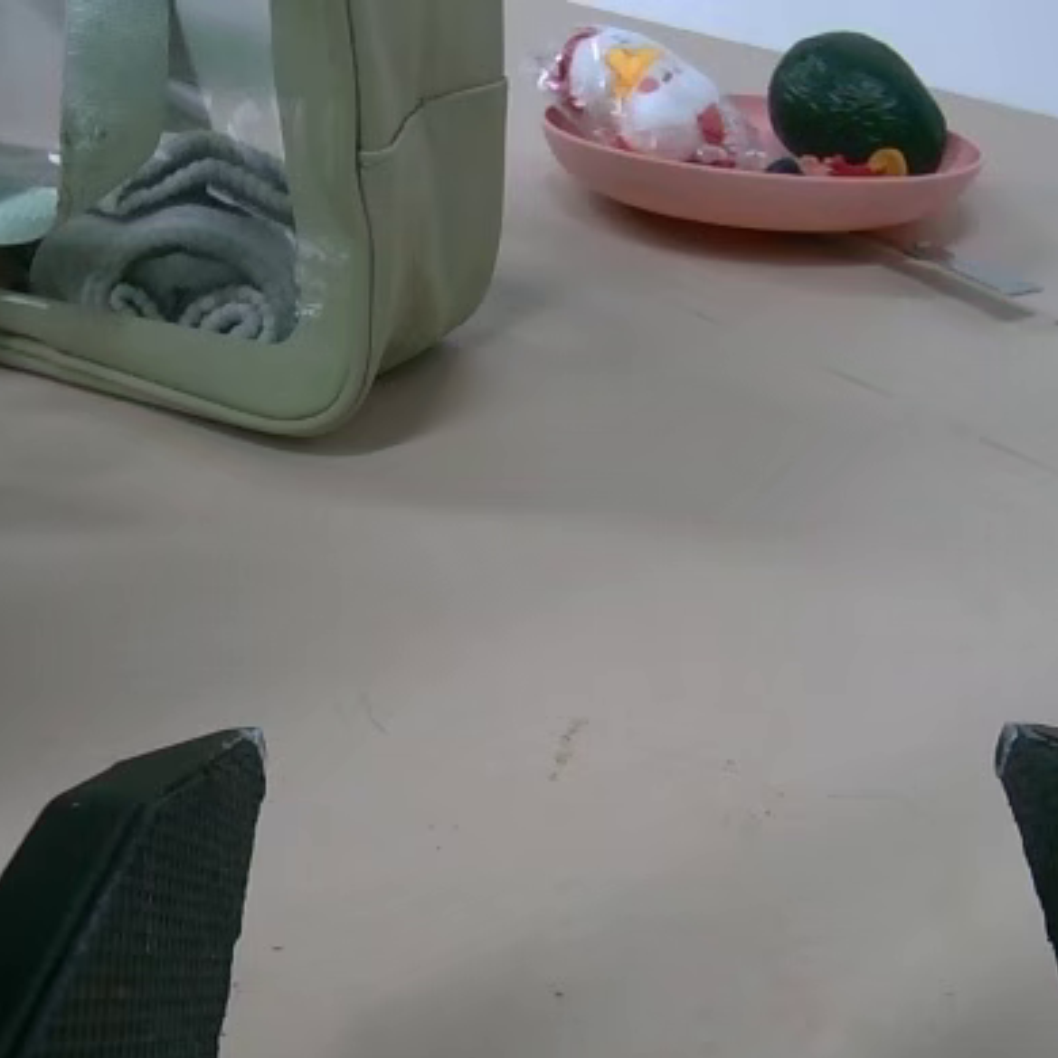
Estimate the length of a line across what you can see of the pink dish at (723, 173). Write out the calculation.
Physical size ≈ 16.8 cm
Endpoints: (559, 163), (963, 188)
Size in pixels = √((963 − 559)² + (188 − 163)²) = 405 px
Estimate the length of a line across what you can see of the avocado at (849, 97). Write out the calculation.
Physical size ≈ 8.0 cm
Endpoints: (770, 85), (942, 113)
Size in pixels = √((942 − 770)² + (113 − 85)²) = 174 px
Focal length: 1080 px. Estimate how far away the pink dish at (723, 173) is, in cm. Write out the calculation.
Distance from the camera = focal length × physical size / size in pixels = 1080 × 16.8 / 405 = 44.8 cm
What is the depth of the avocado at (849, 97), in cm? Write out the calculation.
Distance from the camera = focal length × physical size / size in pixels = 1080 × 8.0 / 174 = 49.7 cm
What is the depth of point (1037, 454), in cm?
31.1
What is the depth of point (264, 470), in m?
0.288
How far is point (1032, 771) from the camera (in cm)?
9.7
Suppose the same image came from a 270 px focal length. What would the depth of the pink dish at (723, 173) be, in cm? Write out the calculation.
Distance from the camera = focal length × physical size / size in pixels = 270 × 16.8 / 405 = 11.2 cm
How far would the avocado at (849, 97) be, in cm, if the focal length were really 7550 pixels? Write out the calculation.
Distance from the camera = focal length × physical size / size in pixels = 7550 × 8.0 / 174 = 347.1 cm
